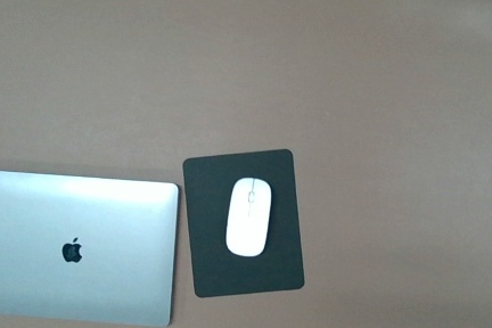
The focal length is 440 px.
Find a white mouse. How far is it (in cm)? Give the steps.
Location: (248, 213)
Edges: (244, 255), (252, 178)
Apparent span = sqrt((252 - 244)^2 + (255 - 178)^2) = 77 px
Real span ≈ 11.3 cm
Distance from the camera = focal length * real span / apparent span = 440 * 11.3 / 77 = 64.6 cm
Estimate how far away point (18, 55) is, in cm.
65.4
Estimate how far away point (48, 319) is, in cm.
65.2
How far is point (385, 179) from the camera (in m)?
0.658
